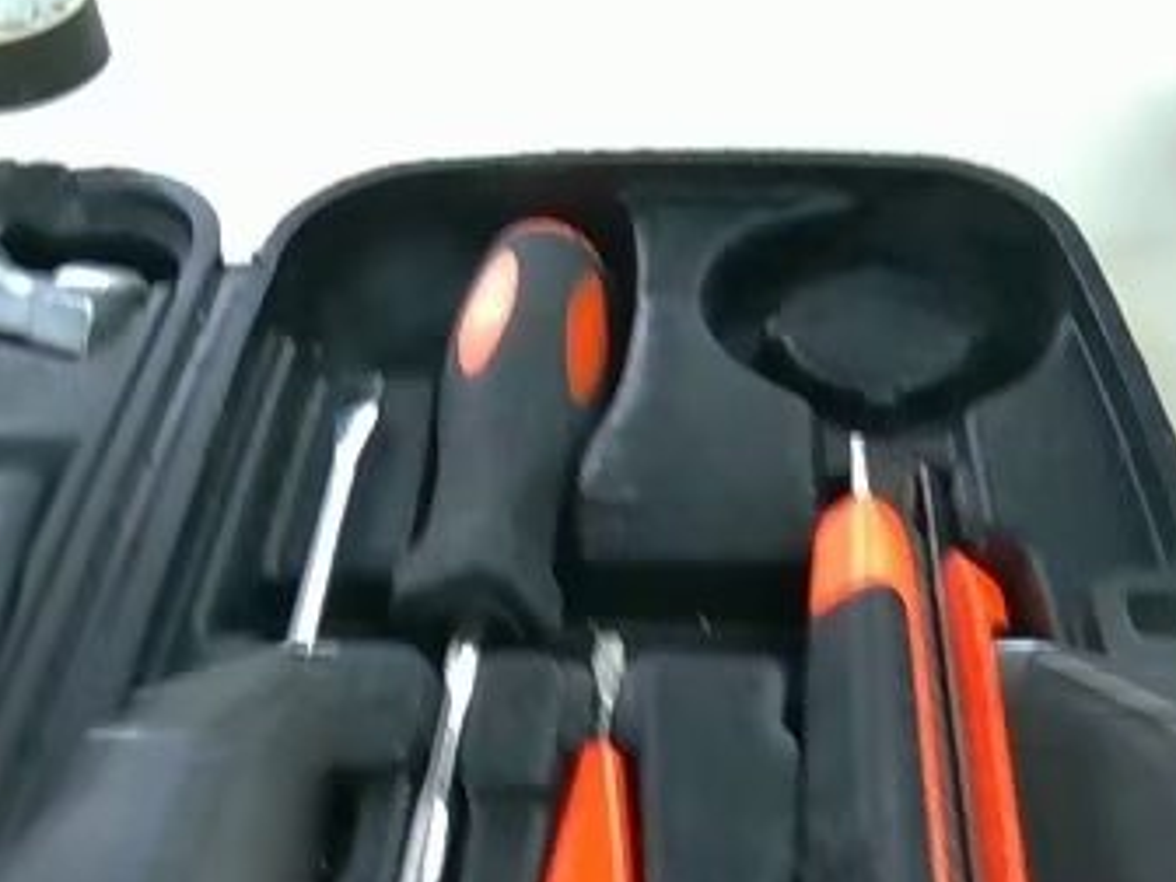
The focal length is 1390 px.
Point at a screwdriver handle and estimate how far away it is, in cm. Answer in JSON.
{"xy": [530, 355], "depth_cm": 21.4}
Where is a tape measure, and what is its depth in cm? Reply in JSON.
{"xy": [1, 36], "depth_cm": 32.6}
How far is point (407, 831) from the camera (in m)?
0.165
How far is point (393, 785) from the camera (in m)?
0.169
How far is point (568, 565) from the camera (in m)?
0.194
